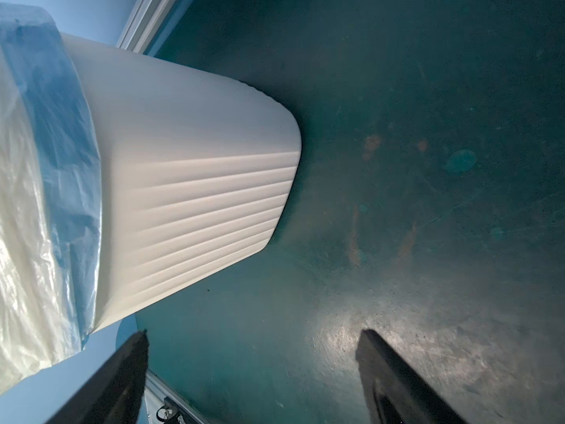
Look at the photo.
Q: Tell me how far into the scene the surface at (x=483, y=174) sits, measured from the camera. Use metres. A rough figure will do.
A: about 0.21 metres
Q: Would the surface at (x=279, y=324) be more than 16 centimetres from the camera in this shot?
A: yes
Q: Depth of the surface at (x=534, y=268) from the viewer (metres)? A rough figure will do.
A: about 0.21 metres
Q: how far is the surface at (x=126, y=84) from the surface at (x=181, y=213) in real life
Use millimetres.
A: about 89 millimetres
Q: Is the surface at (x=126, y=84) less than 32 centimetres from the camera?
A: yes
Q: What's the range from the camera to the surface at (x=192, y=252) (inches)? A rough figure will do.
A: about 9 inches
